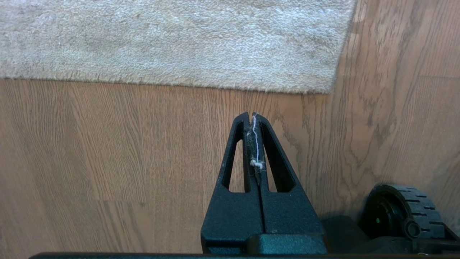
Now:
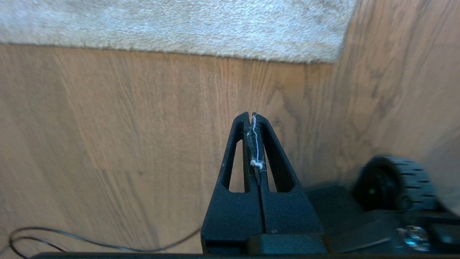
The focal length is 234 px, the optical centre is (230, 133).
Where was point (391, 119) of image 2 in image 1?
[389, 147]
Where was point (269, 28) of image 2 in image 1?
[267, 63]
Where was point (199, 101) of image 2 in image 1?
[202, 130]
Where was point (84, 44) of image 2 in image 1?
[98, 78]
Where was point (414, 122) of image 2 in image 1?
[412, 149]
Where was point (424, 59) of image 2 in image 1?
[412, 89]
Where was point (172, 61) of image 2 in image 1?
[177, 93]
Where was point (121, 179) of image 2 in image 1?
[122, 211]
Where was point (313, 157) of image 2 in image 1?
[315, 186]
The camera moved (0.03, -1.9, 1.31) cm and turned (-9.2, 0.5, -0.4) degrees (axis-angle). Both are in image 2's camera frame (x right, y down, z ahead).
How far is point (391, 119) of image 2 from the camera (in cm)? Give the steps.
Same point in image 1: (389, 147)
Lens distortion: small
With the camera's turn undone = (389, 147) rotated by (9.2, -0.5, 0.4) degrees = (387, 110)
Disparity in y = 110 − 119 = -9 px, too small to triangulate
Depth by eye ≈ 45.9 cm
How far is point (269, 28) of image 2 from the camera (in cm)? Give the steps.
Same point in image 1: (267, 63)
Lens distortion: small
With the camera's turn undone = (267, 63) rotated by (9.2, -0.5, 0.4) degrees = (268, 20)
Disparity in y = 20 − 28 = -8 px, too small to triangulate
Depth by eye ≈ 35.5 cm
